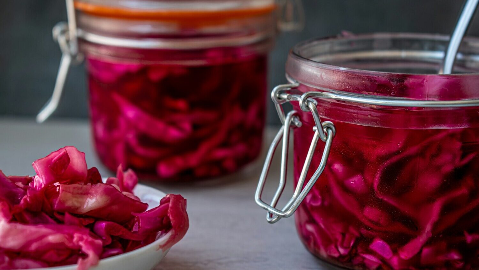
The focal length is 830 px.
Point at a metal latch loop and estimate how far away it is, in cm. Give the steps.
Location: (284, 136)
Edge pixels: (278, 219), (297, 84)
Size in the image = √((297 − 278)² + (219 − 84)²) = 136 px
Real size ≈ 6.0 cm
Depth = focal length × real size ÷ size in the image = 830 × 6.0 ÷ 136 = 36.6 cm
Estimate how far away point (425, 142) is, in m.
0.349
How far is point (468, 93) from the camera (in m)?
0.344
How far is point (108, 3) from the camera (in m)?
0.466
